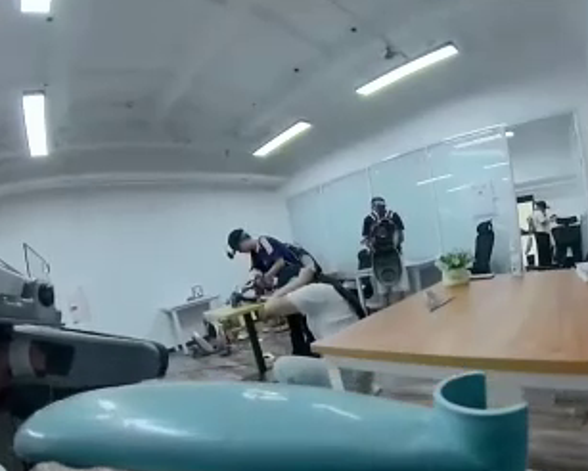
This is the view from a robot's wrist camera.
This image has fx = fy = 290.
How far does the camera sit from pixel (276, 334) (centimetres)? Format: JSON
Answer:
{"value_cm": 450.7}
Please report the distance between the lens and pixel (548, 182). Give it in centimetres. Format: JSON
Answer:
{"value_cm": 435.4}
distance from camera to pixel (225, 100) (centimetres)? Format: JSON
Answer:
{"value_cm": 487.4}
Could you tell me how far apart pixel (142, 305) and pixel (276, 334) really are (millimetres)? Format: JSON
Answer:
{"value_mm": 2275}
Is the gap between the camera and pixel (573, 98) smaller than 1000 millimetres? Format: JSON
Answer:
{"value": false}
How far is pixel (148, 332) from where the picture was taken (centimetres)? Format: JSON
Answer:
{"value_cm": 471.9}
